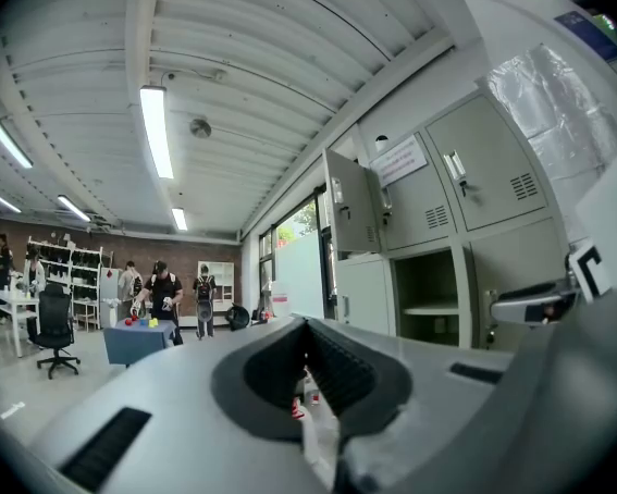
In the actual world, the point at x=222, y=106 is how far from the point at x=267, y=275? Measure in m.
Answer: 3.491
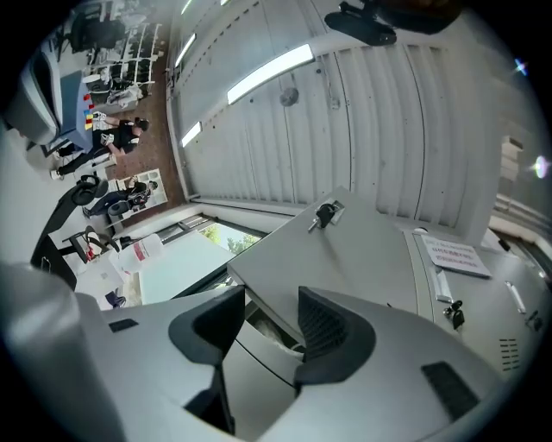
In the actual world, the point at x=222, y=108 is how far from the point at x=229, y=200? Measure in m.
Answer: 1.812
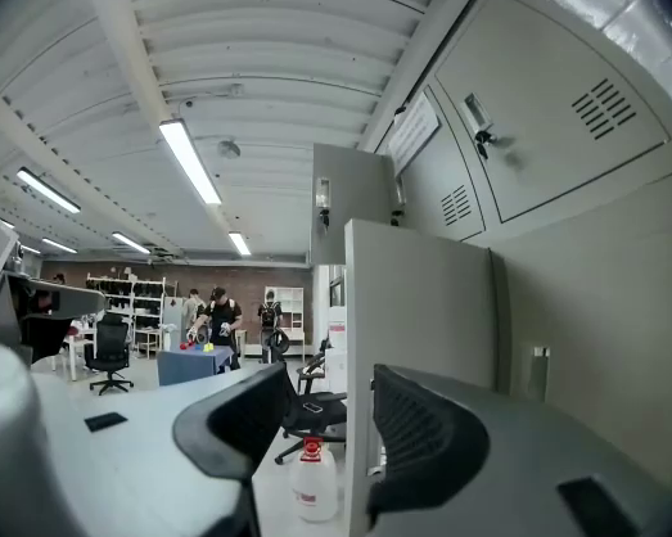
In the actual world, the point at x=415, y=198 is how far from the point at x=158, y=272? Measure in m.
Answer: 6.354
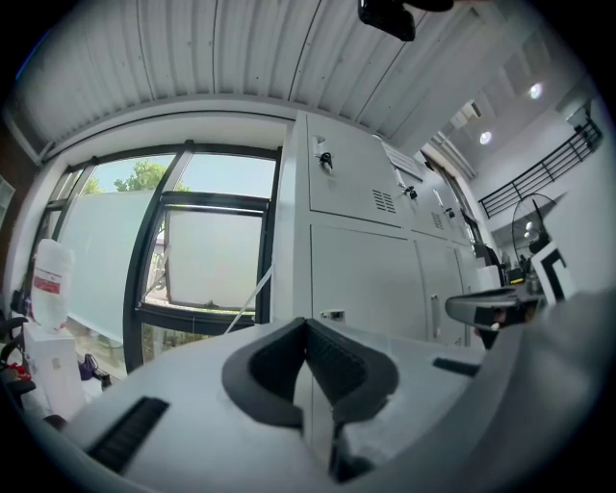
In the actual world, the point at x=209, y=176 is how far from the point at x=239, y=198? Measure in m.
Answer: 0.479
